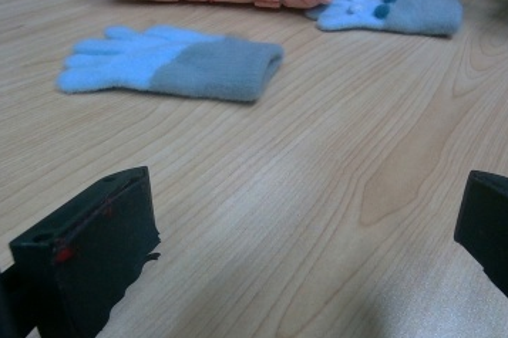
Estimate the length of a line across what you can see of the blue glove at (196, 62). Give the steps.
Actual size ≈ 13.3 cm
Edge pixels: (68, 57), (277, 66)
Size in the image = √((277 - 68)² + (66 - 57)²) = 209 px
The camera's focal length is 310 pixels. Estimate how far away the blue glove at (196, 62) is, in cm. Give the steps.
Depth = focal length × actual size / size in the image = 310 × 13.3 / 209 = 19.7 cm
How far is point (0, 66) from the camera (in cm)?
19.4
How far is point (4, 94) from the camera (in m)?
0.176
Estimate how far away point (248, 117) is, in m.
0.175
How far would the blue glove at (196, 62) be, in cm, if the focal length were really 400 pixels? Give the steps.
Depth = focal length × actual size / size in the image = 400 × 13.3 / 209 = 25.5 cm
